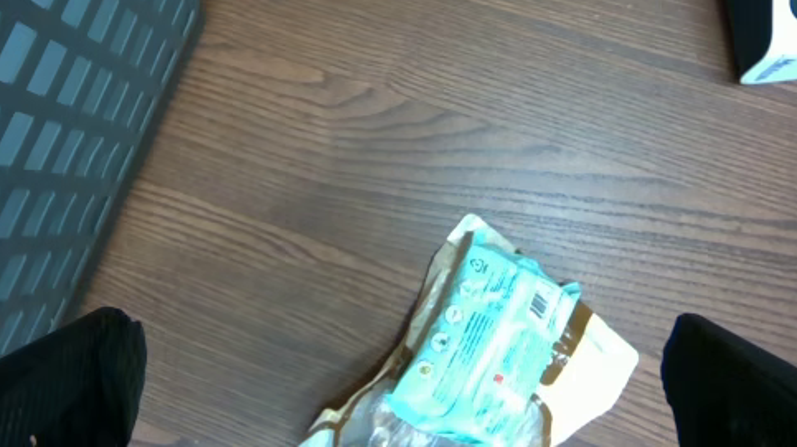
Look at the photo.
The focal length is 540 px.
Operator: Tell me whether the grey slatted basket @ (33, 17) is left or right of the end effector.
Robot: left
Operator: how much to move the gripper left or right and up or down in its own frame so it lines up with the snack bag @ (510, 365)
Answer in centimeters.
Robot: right: 7.3, down: 19.4
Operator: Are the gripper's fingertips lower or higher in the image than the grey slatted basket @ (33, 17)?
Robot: lower
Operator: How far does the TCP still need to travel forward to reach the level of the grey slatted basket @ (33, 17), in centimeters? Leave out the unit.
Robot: 16.3
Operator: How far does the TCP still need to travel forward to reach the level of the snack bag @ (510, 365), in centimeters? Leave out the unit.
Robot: 17.0
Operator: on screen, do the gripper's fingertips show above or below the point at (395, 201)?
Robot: below
